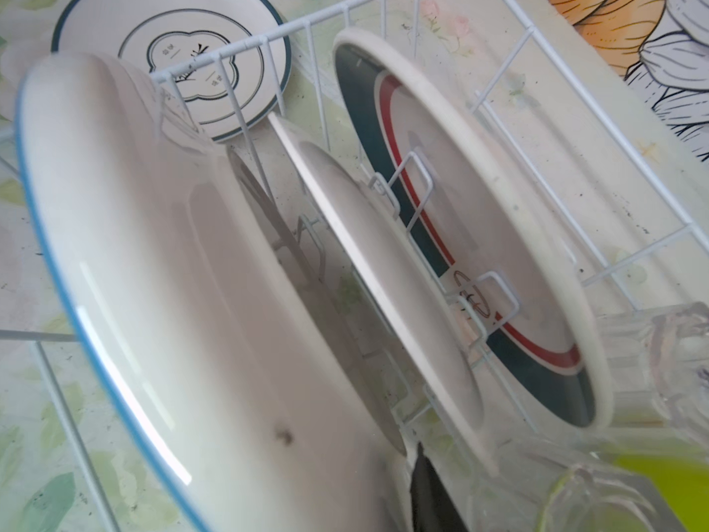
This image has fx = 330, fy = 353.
Distance from camera: which is greater, the spot at [66, 455] or the watermelon plate located at [185, 280]?
spot at [66, 455]
Is the spot at [84, 24] further back in the scene than the spot at [481, 415]? Answer yes or no.
yes
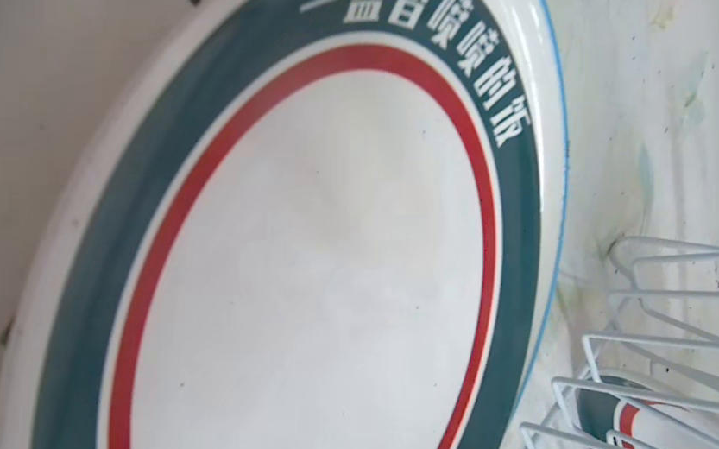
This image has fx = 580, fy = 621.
Distance from camera: which is greater, the spot at [300, 98] or the spot at [627, 277]?
spot at [627, 277]
Is the spot at [562, 336] further back in the scene than the spot at [326, 218]? Answer yes or no.
yes
